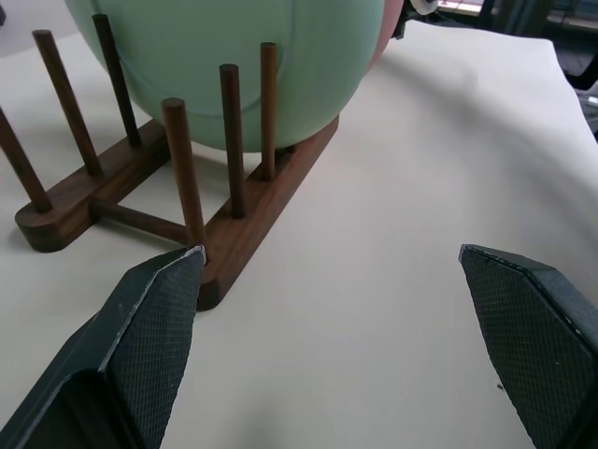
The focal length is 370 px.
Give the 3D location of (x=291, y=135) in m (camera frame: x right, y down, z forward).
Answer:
(-0.004, -0.057, 0.228)

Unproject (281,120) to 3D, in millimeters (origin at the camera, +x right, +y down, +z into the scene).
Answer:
(-10, -63, 216)

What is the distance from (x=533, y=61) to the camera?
0.503 m

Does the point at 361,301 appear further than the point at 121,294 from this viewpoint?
Yes

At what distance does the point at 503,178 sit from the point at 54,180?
1.086 ft

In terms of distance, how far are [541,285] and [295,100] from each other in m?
0.165

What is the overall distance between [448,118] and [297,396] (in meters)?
0.307

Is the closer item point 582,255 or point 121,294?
point 121,294

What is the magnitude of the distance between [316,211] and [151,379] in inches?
7.20

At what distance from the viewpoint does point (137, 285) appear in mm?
71

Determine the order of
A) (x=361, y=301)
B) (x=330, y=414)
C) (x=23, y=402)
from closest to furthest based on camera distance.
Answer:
1. (x=23, y=402)
2. (x=330, y=414)
3. (x=361, y=301)

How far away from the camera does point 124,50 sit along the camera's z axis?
219 millimetres

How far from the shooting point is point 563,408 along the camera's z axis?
63mm

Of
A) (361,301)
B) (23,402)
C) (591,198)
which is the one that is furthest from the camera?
(591,198)

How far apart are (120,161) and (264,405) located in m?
0.183

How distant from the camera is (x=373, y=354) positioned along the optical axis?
0.545 ft

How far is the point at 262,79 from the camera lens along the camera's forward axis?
192 mm

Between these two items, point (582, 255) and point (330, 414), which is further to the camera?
point (582, 255)

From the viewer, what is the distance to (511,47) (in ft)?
1.801

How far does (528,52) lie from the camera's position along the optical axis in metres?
0.532

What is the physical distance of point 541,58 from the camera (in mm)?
512

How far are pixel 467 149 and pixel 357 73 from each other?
0.161m

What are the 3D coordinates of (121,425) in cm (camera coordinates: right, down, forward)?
(-3.0, 3.3, 6.0)
